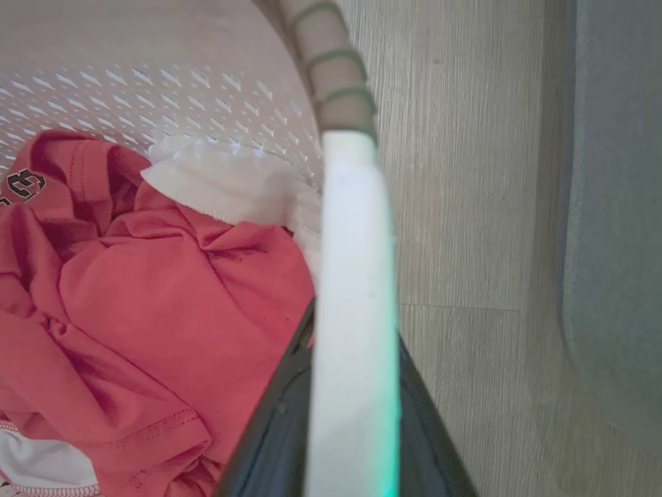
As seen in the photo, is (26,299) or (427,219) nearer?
(26,299)

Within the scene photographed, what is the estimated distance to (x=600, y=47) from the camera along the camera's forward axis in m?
0.192

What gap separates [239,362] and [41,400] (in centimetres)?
8.2

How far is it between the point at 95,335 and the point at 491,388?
336 mm

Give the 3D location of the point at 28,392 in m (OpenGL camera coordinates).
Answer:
(-0.127, -0.061, -0.143)

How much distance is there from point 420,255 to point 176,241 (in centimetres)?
25.1

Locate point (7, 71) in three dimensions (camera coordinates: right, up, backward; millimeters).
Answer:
(-142, 77, -146)

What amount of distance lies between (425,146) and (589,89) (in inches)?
6.68

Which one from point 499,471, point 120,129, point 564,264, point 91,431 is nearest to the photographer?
point 91,431

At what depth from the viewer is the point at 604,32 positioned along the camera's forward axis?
0.189 metres

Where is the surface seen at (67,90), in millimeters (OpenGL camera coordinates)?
(-123, 74, -157)

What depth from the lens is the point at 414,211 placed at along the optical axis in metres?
0.358

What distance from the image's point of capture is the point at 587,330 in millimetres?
194

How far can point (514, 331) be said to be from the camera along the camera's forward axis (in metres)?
0.331

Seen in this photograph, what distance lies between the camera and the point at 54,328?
0.519ft

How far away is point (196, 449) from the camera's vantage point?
158mm

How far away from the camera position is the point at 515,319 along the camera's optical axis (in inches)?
13.07

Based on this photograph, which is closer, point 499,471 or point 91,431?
point 91,431

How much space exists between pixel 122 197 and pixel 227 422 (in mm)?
133

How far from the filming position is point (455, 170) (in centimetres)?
35.3

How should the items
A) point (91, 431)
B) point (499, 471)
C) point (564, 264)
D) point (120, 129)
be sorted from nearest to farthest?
point (91, 431) < point (120, 129) < point (564, 264) < point (499, 471)

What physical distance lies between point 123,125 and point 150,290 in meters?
0.087
